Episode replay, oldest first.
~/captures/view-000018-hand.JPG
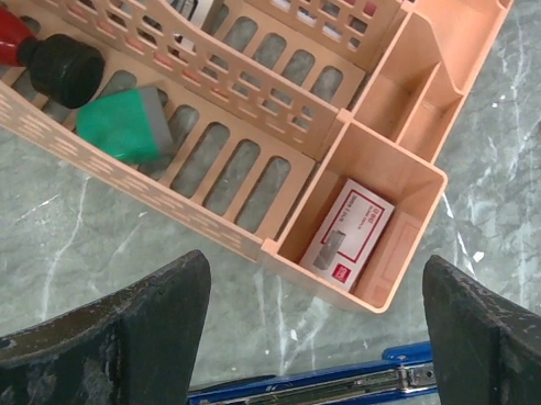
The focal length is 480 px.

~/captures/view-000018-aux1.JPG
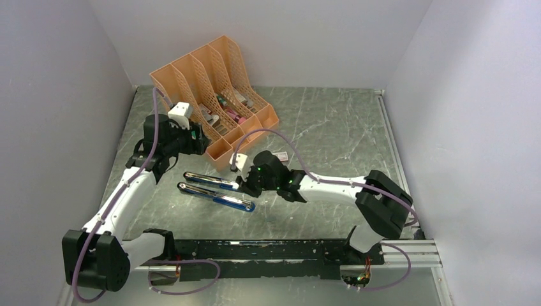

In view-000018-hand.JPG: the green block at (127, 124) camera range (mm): 304
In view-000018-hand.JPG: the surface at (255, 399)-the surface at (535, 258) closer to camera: surface at (255, 399)
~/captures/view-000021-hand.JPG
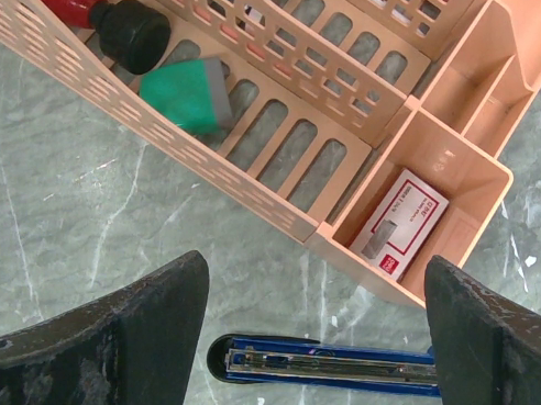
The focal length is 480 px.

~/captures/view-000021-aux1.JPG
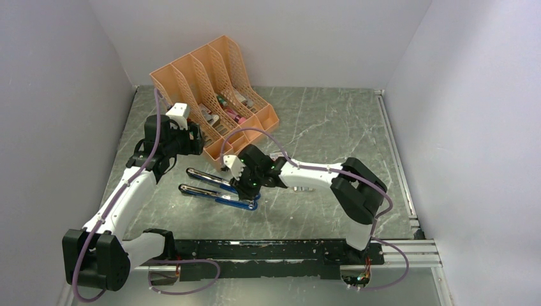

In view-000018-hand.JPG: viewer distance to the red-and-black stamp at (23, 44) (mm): 302
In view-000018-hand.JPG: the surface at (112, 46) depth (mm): 333
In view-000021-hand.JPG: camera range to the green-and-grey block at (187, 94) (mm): 299
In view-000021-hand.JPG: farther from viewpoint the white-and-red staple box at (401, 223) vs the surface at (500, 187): white-and-red staple box at (401, 223)
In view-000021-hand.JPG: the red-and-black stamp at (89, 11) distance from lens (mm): 301
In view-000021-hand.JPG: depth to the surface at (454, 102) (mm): 317
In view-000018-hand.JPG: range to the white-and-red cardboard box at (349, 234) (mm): 308
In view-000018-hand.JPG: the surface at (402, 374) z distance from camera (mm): 285
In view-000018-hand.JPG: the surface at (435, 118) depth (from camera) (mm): 330
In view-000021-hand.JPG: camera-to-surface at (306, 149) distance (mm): 320
